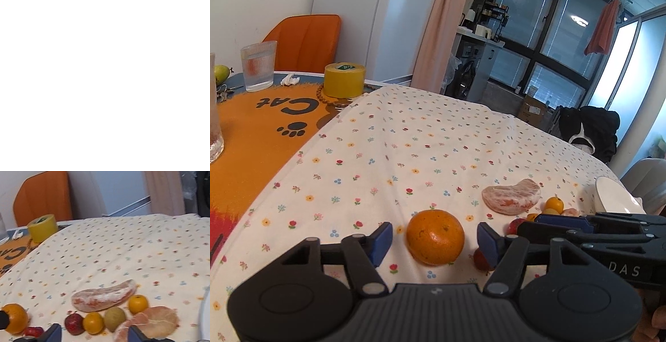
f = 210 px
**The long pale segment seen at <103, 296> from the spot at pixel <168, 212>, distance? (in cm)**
Around 106.8 cm

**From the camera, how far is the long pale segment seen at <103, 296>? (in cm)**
Around 24.9 cm

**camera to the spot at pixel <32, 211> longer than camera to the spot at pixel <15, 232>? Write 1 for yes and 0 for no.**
1

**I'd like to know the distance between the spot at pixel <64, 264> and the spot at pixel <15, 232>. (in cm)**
Around 33.0 cm

